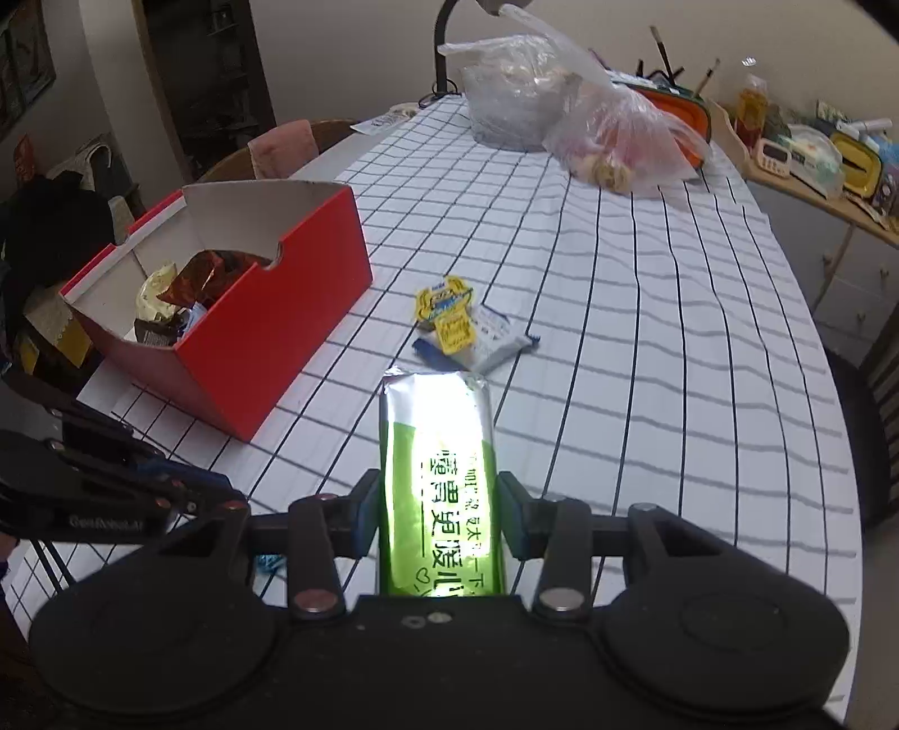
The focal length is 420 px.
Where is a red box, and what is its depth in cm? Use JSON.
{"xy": [269, 338], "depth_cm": 29.5}
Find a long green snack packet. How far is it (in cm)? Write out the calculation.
Position in the image: (437, 450)
Edge pixels: (385, 487), (495, 482)
Size in the image = √((495 - 385)² + (487 - 482)²) = 110 px
Real size ≈ 3.6 cm
Distance from the camera = focal length × real size / size in the image = 420 × 3.6 / 110 = 13.7 cm
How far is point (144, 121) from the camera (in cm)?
136.6
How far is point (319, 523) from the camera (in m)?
0.083
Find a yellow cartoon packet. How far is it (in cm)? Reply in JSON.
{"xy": [443, 310], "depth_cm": 34.4}
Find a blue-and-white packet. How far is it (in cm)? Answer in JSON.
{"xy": [494, 340], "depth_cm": 32.4}
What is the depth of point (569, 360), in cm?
32.7
